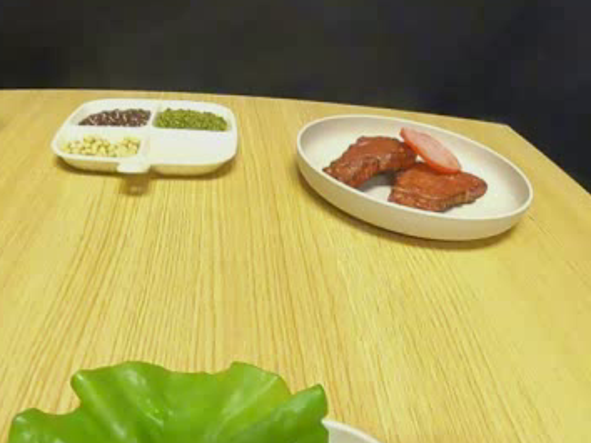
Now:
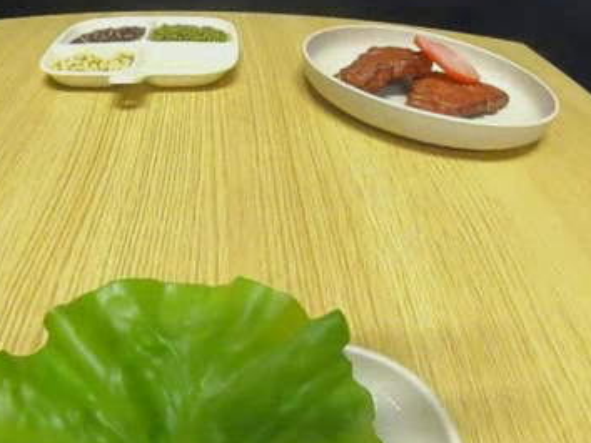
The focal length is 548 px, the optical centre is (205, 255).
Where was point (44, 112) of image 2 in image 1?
[56, 193]
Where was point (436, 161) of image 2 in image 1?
[415, 251]
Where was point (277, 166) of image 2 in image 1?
[270, 255]
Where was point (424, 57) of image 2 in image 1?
[409, 149]
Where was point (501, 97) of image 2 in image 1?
[480, 186]
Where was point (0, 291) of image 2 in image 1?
[21, 361]
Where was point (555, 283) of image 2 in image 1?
[516, 363]
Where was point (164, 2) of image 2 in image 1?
[168, 82]
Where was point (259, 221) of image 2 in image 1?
[252, 307]
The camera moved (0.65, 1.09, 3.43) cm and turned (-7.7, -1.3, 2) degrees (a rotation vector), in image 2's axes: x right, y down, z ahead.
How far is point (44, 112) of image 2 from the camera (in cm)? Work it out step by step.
Match in image 1: (56, 193)
Lens distortion: too large to triangulate
Depth by eye ≈ 37.3 cm
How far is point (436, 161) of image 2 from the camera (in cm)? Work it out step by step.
Match in image 1: (415, 251)
Lens distortion: too large to triangulate
Depth by eye ≈ 32.3 cm
